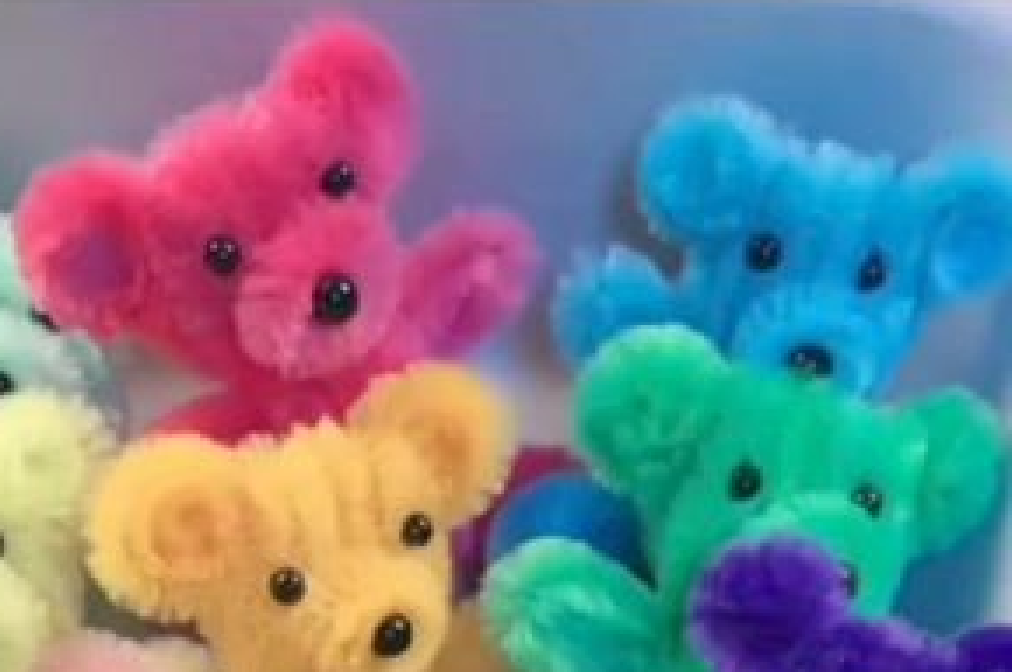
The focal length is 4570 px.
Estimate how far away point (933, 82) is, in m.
0.656
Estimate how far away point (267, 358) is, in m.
0.643
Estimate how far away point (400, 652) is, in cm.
63.9
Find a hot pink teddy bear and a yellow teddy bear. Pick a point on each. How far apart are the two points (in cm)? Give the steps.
Hot pink teddy bear: at (274, 246), depth: about 63.7 cm
Yellow teddy bear: at (323, 610), depth: about 63.6 cm
Difference in the image plane: about 5.1 cm
Depth difference = 63.7 - 63.6 = 0.1 cm
Total distance = sqrt(difference in the image plane^2 + depth difference^2) = sqrt(5.1^2 + 0.1^2) = 5.1 cm
